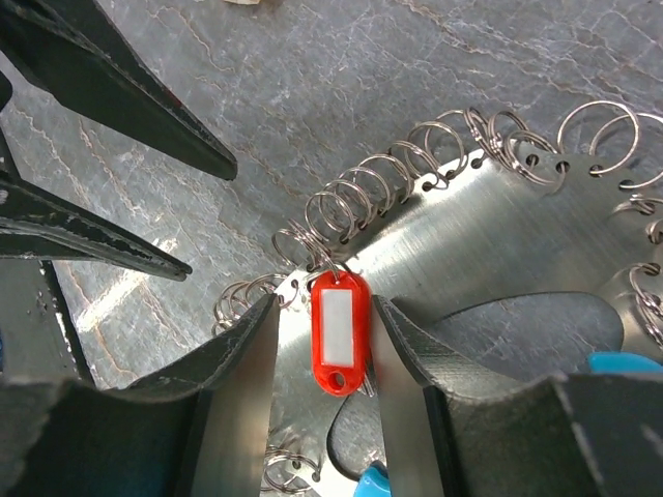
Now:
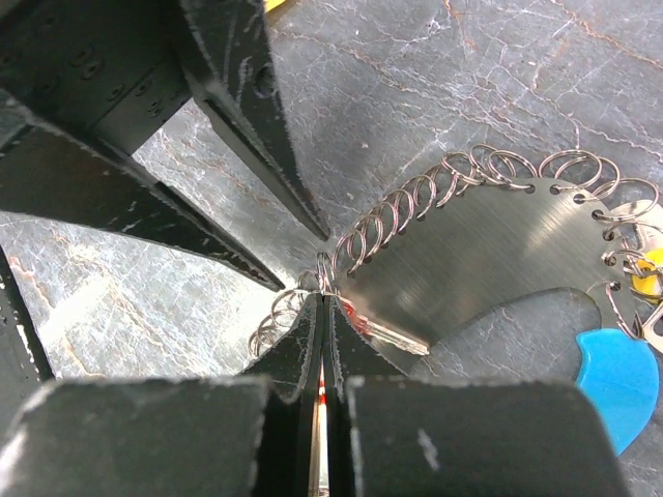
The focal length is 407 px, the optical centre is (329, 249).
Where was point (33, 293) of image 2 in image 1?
[69, 281]
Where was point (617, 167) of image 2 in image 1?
out of view
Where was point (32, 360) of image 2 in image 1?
[69, 350]
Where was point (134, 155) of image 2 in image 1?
hidden
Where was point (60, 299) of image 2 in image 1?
[93, 290]
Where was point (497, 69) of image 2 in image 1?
[609, 16]
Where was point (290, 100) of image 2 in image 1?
[328, 69]
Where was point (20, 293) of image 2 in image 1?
[57, 280]
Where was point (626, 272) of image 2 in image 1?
out of view
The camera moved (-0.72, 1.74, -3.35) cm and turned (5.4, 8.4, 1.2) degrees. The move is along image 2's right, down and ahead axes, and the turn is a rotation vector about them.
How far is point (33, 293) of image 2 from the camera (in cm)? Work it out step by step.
Match in image 1: (69, 281)
Lens distortion: small
Without the rotation = (69, 281) rotated by (-5.4, -8.4, -1.2) degrees = (-28, 333)
Parallax in x = -28 - 33 = -61 px
Pixels from centre = -28 - 329 = -357 px
Depth = (focal length * move right - pixels from centre * move ahead) / parallax = (407 * (-0.72) - (-357) * (-3.35)) / (-61) = (-293.04 - 1195.95) / (-61) = -1488.99 / (-61) = 24.4 cm
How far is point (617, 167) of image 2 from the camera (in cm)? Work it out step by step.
Match in image 1: out of view, so can't triangulate
Depth: about 16.5 cm
